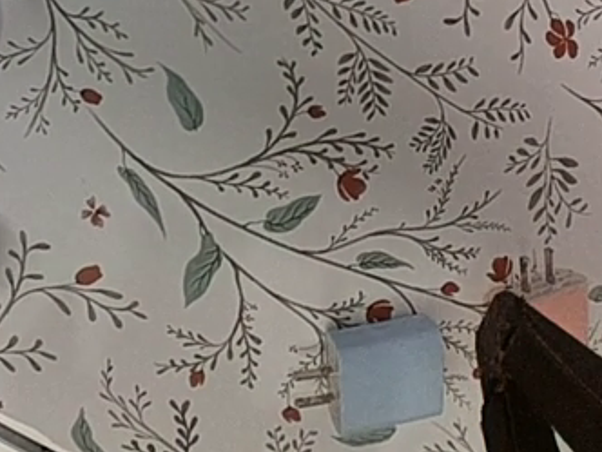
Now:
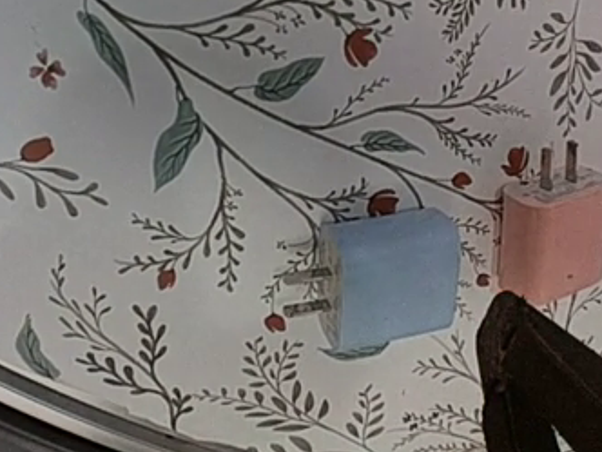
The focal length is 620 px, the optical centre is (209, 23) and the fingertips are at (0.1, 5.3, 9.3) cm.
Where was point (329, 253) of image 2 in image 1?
[331, 354]
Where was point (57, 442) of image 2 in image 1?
out of view
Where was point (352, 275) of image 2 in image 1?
[351, 372]
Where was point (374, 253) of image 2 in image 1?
[370, 354]
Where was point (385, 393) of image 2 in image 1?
out of view
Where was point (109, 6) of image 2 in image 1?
[143, 162]
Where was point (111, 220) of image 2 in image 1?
[150, 331]
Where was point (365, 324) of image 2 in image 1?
[364, 413]
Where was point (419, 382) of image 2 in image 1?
out of view
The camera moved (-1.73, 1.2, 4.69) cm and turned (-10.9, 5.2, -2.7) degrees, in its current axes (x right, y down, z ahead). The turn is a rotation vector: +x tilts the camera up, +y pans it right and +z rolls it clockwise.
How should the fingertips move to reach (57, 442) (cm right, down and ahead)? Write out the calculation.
In image 1: out of view, so can't triangulate
Depth: about 20.3 cm
Right of the camera: about -6.1 cm
Down from the camera: about 16.7 cm
From the fingertips = (right, down, depth) - fingertips = (-6.1, 16.7, 20.3) - (0.1, 5.3, 9.3) = (-6.2, 11.4, 11.0) cm
Would closing now pinch that exact spot? no
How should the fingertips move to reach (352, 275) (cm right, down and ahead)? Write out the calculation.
In image 1: (351, 372)
Lens distortion: large, but it has little effect on this depth
Without the rotation = (351, 372) rotated by (10.9, -5.2, 2.7) degrees = (271, 231)
Parallax in x = 271 - 352 = -81 px
Pixels from centre = 271 - 209 = 62 px
Depth = (focal length * move right - pixels from centre * move ahead) / parallax = (620 * (-1.73) - 62 * 4.69) / (-81) = (-1072.6 - 290.78) / (-81) = -1363.38 / (-81) = 16.8 cm
Right of the camera: about 4.2 cm
Down from the camera: about 7.3 cm
From the fingertips = (right, down, depth) - fingertips = (4.2, 7.3, 16.8) - (0.1, 5.3, 9.3) = (4.1, 2.0, 7.5) cm
Would closing now pinch that exact spot? no
